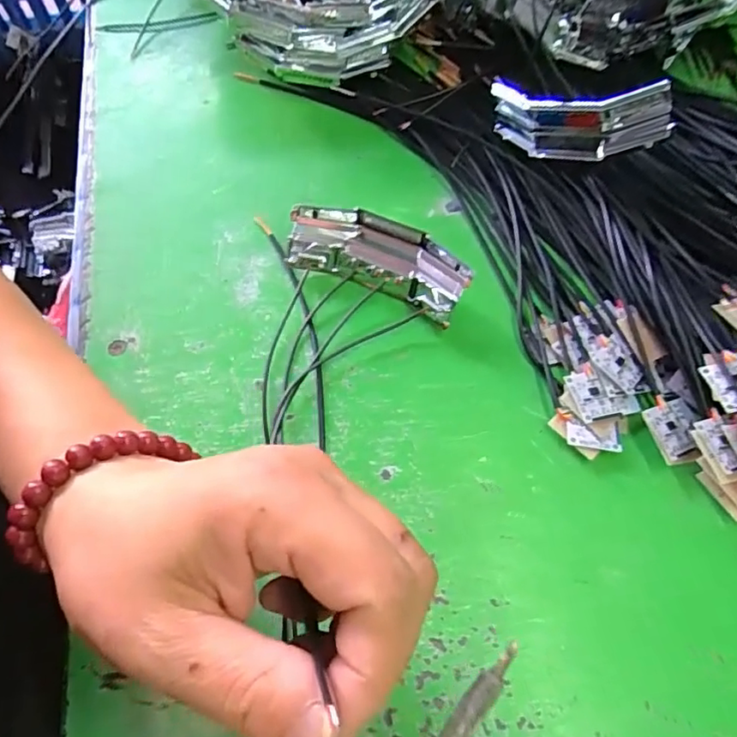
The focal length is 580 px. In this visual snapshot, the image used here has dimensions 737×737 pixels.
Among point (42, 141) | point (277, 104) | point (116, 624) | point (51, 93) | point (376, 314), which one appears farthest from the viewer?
point (51, 93)

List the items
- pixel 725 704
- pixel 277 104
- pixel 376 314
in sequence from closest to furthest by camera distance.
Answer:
pixel 725 704 → pixel 376 314 → pixel 277 104

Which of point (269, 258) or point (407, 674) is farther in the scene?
point (269, 258)

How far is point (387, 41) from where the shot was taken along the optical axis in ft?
1.216

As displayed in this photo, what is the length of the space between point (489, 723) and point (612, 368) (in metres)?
0.165

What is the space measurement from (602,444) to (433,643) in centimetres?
11.7

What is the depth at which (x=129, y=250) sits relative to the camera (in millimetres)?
328

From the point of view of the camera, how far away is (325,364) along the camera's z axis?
11.37 inches

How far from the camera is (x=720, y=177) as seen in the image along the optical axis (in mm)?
308

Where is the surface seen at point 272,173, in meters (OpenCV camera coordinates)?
(-0.059, -0.120, 0.355)

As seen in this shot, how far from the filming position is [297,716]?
0.421 feet

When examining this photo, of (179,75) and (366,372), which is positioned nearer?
(366,372)

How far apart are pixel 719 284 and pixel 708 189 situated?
2.43 inches

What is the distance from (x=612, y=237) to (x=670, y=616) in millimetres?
188

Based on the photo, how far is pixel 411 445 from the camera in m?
0.270

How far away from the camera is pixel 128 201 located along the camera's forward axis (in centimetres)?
34.4

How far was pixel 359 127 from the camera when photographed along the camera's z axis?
0.373 metres

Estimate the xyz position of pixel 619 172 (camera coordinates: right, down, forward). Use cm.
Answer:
(13.8, -10.8, 31.8)

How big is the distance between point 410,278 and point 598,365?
0.337ft

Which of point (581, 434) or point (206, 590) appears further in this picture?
point (581, 434)

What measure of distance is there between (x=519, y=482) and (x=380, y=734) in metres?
0.117

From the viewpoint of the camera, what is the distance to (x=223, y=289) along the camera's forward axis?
0.311 meters

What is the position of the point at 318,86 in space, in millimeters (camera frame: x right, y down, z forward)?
(-33, -185, 378)
